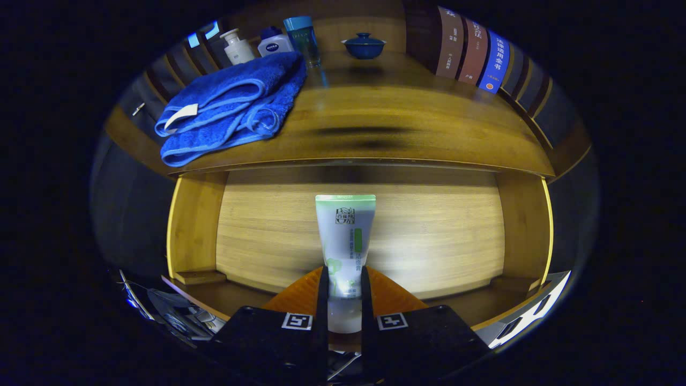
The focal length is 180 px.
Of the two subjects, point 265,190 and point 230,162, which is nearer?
point 230,162

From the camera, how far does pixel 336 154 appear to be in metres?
0.14

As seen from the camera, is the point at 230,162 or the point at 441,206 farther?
the point at 441,206

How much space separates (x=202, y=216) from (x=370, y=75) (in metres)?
0.35

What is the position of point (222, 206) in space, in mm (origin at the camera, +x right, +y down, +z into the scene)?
(-221, 13, 254)

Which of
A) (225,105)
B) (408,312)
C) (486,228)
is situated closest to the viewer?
(408,312)

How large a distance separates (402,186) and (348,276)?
16.3 cm

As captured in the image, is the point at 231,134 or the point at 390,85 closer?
the point at 231,134

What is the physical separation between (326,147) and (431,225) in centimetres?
17.7

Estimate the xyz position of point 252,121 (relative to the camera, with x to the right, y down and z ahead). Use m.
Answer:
(-0.088, -0.084, 0.130)

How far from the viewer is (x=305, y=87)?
0.19m

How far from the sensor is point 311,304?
0.08 m

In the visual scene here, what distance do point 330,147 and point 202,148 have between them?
0.485 ft

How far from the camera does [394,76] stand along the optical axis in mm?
185

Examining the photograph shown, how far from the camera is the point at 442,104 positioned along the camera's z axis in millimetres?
154

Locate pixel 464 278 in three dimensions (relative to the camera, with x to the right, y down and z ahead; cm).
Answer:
(16.9, 12.9, 18.6)

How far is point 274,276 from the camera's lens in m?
0.21

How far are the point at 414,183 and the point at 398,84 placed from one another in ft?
0.53

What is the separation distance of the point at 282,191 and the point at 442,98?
0.27 metres

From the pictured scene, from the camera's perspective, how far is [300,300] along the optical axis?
0.09 metres

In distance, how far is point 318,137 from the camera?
149mm

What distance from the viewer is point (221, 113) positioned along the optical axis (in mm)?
121

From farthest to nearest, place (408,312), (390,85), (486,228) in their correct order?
(486,228)
(390,85)
(408,312)
